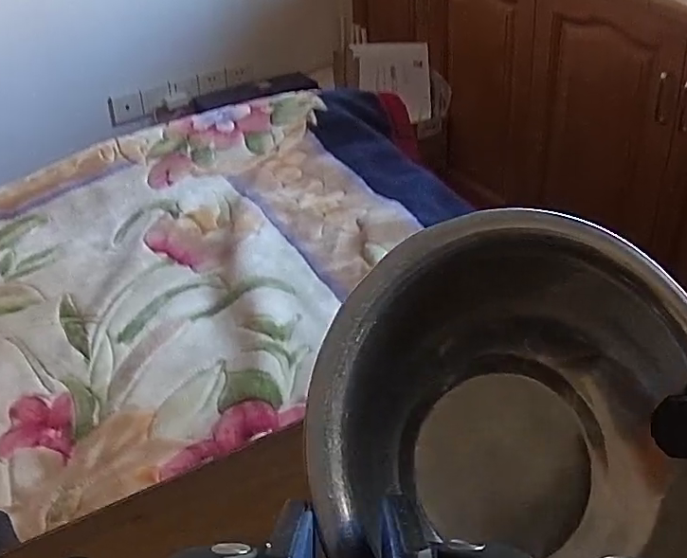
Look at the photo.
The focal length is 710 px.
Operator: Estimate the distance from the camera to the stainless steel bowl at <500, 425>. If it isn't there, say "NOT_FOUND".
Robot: Estimated at 20.2cm.
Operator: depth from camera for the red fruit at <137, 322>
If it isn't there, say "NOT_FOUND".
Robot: NOT_FOUND
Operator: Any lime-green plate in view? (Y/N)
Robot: N
